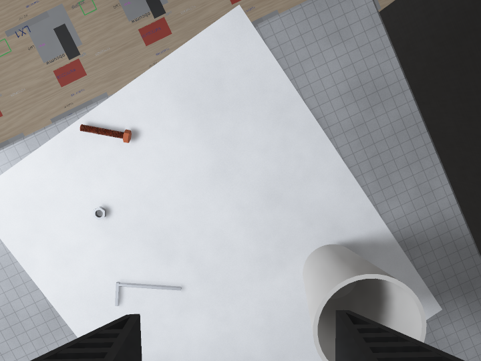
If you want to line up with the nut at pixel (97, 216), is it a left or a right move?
Left, judging by the image.
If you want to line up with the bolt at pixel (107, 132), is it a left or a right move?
Left, judging by the image.
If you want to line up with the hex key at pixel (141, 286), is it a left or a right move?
Left, judging by the image.
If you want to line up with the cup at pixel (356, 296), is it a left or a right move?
Right, judging by the image.
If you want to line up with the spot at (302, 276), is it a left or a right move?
Right, judging by the image.
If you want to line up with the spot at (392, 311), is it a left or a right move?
Right, judging by the image.
